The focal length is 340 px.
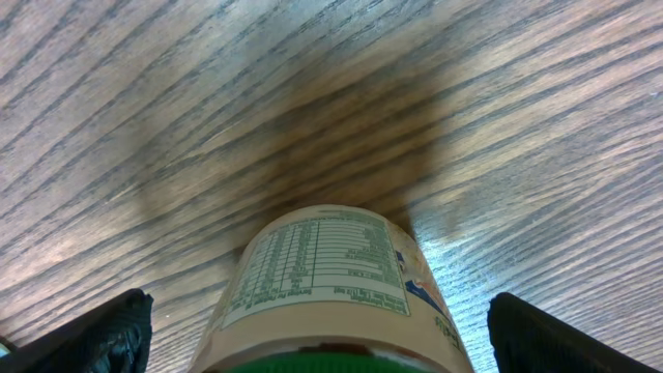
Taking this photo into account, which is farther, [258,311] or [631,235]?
[631,235]

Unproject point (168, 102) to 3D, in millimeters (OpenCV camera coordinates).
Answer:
(-49, -25, 101)

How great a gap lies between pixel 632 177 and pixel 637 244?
0.03m

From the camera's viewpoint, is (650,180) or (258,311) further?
(650,180)

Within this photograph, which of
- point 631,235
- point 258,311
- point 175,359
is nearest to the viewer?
point 258,311

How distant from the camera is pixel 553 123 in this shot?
102 mm

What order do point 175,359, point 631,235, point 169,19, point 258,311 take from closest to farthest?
point 258,311 < point 169,19 < point 631,235 < point 175,359

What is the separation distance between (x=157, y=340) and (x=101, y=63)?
0.10 m

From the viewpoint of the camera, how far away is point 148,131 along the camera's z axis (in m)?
0.10

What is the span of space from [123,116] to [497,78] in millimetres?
113

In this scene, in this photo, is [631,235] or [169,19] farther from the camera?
[631,235]

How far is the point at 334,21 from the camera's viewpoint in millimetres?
93

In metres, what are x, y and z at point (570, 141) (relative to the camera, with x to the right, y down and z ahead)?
(0.075, -0.013, 0.104)

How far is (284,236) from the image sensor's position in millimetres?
95

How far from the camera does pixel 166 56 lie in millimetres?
97

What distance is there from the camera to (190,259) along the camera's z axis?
0.12 metres

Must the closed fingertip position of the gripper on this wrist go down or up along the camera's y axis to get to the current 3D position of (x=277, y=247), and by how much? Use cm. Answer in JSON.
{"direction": "up", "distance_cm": 1.8}

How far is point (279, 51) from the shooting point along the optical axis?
0.10 metres

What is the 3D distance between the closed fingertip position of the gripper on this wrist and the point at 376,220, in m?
0.03

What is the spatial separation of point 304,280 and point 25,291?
0.12m

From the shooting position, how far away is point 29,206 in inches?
4.49

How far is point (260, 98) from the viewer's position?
0.10 meters

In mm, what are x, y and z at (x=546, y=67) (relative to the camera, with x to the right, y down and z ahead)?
(63, -34, 96)

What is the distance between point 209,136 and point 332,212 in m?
0.04

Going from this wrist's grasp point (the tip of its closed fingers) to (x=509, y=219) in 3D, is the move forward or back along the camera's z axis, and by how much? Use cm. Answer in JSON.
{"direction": "forward", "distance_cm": 1.8}

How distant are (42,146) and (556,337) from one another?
0.493 ft

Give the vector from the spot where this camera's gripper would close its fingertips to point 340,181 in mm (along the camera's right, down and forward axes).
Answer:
(4, -36, 15)
